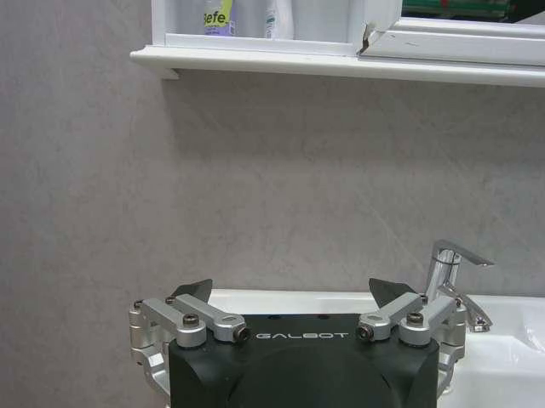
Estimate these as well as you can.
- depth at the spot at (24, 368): 64 cm
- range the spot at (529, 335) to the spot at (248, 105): 65 cm
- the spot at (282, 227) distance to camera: 60 cm
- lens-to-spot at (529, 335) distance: 60 cm
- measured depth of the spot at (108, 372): 65 cm
